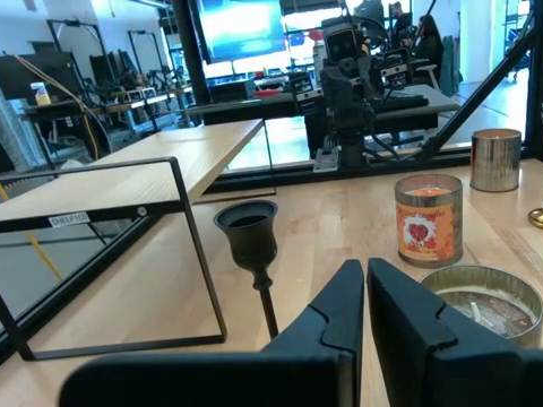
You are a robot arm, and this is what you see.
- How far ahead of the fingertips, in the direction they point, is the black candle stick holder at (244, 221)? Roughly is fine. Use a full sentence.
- Moving straight along its axis, the tool tip reaches the level of the black candle stick holder at (244, 221) after 0.08 meters.
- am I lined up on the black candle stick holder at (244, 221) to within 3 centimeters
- Nope.
